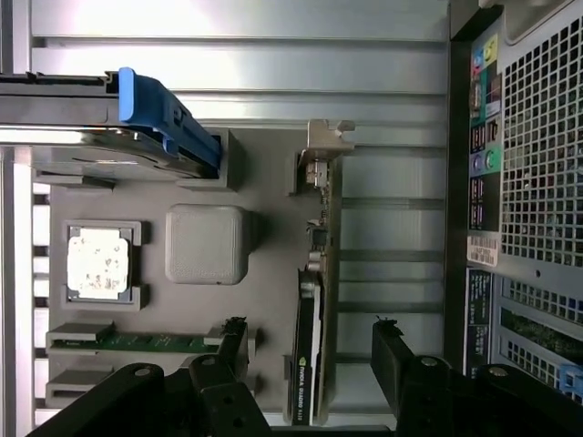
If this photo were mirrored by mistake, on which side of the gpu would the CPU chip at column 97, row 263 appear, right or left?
Right
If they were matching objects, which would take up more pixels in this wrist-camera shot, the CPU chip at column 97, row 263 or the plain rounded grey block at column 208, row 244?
The plain rounded grey block
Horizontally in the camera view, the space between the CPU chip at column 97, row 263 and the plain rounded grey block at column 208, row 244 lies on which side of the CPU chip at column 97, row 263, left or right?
Right
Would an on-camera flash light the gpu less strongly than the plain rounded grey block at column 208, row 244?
Yes
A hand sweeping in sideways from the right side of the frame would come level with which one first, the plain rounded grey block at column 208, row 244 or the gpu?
The gpu
